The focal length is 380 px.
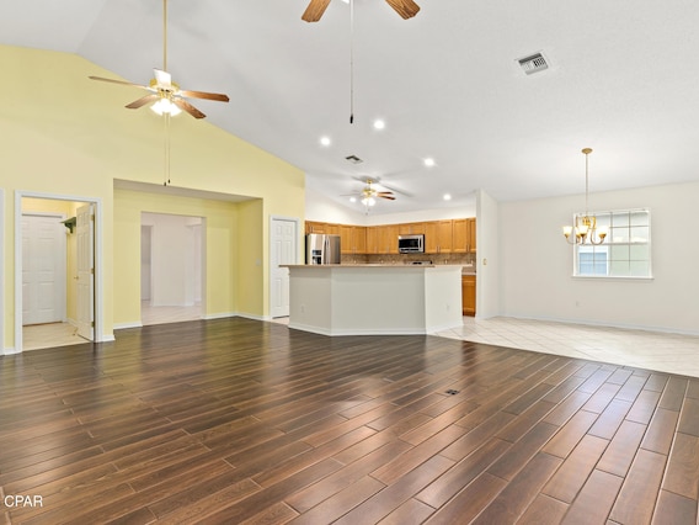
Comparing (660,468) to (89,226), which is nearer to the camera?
(660,468)

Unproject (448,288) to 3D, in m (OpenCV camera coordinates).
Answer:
(1.72, 0.46, 6.66)

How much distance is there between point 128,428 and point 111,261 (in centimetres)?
390

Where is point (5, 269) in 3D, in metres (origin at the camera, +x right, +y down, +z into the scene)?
(-4.40, 0.09, 4.91)

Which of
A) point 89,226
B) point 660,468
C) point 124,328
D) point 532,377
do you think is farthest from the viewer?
point 124,328

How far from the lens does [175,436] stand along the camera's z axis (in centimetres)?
254

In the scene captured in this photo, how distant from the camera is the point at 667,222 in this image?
6405 millimetres

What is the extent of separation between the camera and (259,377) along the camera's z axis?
3.84m

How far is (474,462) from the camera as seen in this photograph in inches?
87.1

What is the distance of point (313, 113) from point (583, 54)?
3.50m

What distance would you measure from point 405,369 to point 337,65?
11.9ft

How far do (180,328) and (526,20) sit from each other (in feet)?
21.6

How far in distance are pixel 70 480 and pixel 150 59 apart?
5.18 m

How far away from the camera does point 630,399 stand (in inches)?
127

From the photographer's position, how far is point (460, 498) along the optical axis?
1878mm

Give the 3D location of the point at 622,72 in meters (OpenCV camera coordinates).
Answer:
(2.82, -1.96, 3.96)

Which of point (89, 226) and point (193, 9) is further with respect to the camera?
point (89, 226)

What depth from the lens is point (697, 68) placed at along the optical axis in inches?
150

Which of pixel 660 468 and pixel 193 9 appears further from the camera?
pixel 193 9

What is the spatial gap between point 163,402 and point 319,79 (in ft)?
13.4

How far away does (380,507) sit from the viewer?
1.80 metres

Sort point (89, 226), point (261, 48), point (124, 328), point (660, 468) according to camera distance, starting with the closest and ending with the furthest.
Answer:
1. point (660, 468)
2. point (261, 48)
3. point (89, 226)
4. point (124, 328)

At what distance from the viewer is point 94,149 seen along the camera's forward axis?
557cm
